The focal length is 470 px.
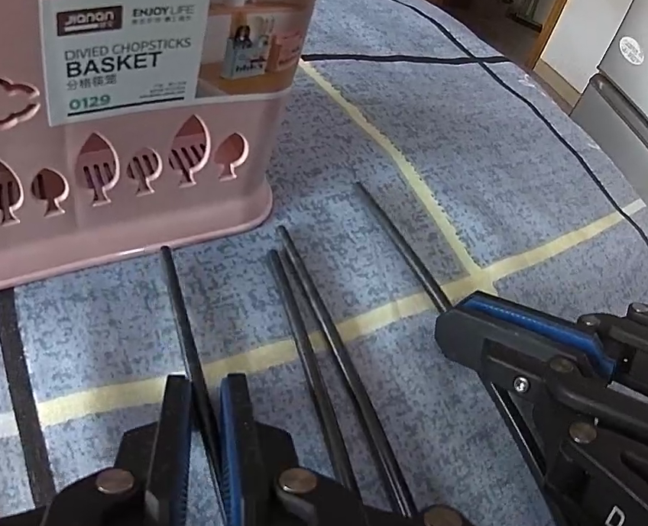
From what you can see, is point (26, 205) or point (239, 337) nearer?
point (26, 205)

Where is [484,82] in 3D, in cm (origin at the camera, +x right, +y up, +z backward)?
(12.1, 12.5, -30.5)

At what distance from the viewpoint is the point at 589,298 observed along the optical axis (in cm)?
20.3

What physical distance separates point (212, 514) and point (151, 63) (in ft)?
0.368

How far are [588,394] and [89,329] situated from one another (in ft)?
0.456

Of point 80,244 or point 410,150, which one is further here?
point 410,150

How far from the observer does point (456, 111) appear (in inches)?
10.29

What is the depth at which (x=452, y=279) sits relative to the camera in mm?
179

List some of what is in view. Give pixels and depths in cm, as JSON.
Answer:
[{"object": "pink basket", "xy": [27, 49], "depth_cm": 7.6}]

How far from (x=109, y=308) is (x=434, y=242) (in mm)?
125

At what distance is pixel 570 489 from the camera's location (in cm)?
9.4

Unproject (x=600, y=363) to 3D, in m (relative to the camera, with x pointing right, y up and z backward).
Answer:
(0.087, -0.029, -0.124)

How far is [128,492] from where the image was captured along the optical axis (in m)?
0.069

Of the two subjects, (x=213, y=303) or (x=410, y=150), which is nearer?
(x=213, y=303)

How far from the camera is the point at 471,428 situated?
143 millimetres

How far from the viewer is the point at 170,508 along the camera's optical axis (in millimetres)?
70

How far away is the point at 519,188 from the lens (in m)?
0.231

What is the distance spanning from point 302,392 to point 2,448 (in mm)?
86
